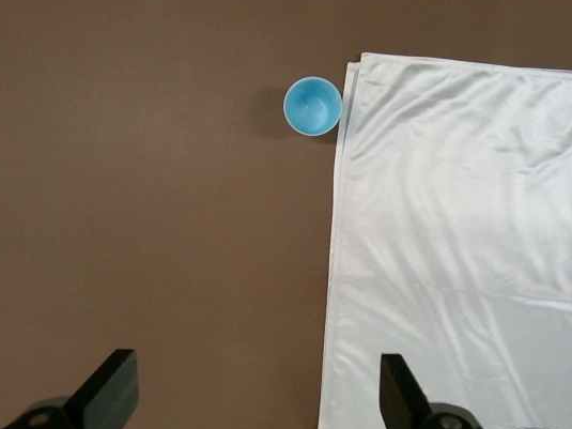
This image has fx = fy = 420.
<question>If I drew a straight line from the blue cup at (x=312, y=107) to point (x=531, y=425), how long would it be (centimetres)? Reply in plain English.</question>
<answer>The straight-line distance between the blue cup at (x=312, y=107) and point (x=531, y=425) is 62.7 centimetres.</answer>
<question>What is the true 3D distance from point (x=15, y=209) to the cloth at (x=496, y=255) (centimetres)? Reply in plain English.</question>
<answer>The segment joining point (x=15, y=209) and the cloth at (x=496, y=255) has a length of 76.1 centimetres.</answer>
<question>What is the depth value of the cloth at (x=496, y=255) (centimetres)? Reply in plain English.</question>
<answer>In this image, the depth of the cloth at (x=496, y=255) is roughly 64.4 centimetres.</answer>
<question>If I drew a straight line from point (x=311, y=211) to point (x=81, y=246), how long would it be (centimetres)? Reply in plain English.</question>
<answer>A straight line from point (x=311, y=211) to point (x=81, y=246) would be 37.0 centimetres long.</answer>
<question>distance point (x=182, y=143) and point (x=71, y=19)
In centimetres, please. Reply in plain English.</question>
<answer>The segment joining point (x=182, y=143) and point (x=71, y=19) has a length of 24.8 centimetres.</answer>
